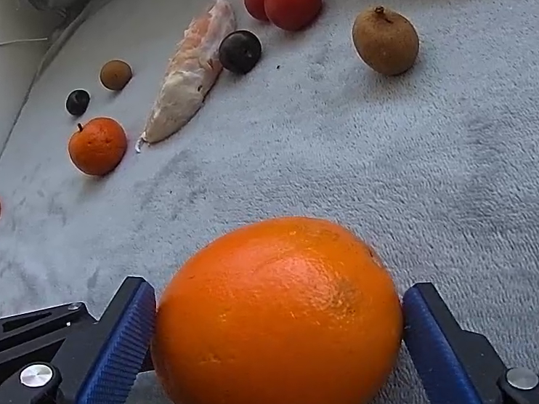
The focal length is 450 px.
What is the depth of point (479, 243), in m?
0.127
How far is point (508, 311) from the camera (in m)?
0.112
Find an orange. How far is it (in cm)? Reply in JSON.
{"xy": [278, 324], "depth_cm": 9.6}
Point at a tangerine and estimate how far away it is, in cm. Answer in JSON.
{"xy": [97, 145], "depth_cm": 27.6}
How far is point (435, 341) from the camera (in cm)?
9.1
